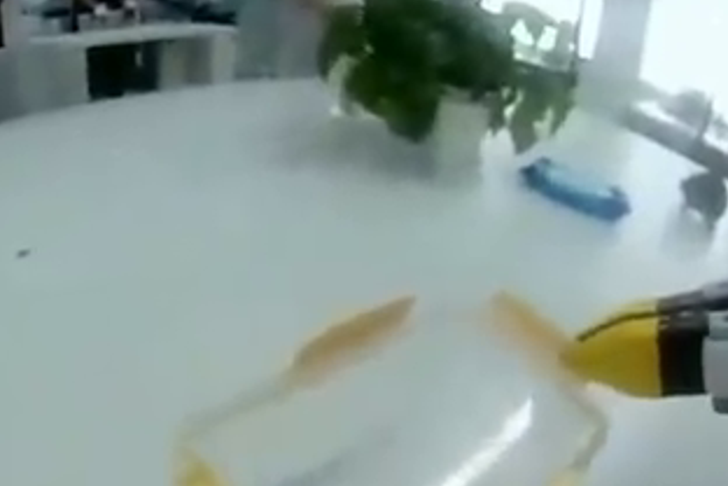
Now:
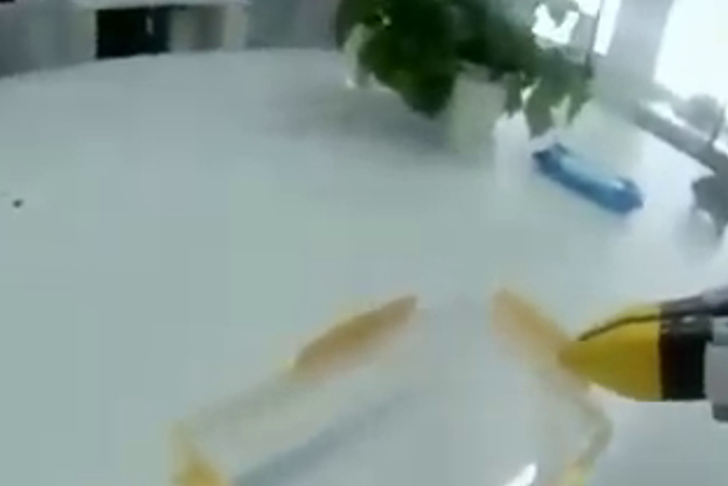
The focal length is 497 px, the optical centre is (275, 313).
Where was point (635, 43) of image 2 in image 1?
[619, 44]
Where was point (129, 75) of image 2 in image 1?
[120, 116]
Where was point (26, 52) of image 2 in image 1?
[18, 98]
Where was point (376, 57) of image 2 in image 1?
[361, 85]
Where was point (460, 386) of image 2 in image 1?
[453, 404]
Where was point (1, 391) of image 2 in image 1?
[16, 432]
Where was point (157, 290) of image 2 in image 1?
[160, 330]
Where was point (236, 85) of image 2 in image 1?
[226, 119]
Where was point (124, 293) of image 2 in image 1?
[129, 333]
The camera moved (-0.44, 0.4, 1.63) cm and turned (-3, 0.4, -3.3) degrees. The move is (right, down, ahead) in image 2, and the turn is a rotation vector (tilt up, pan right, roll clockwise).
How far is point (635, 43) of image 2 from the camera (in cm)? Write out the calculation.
Same point in image 1: (619, 44)
Lens distortion: too large to triangulate
Depth: about 281.7 cm
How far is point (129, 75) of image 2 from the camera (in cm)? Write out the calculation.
Same point in image 1: (120, 116)
Lens distortion: too large to triangulate
Depth: about 82.4 cm
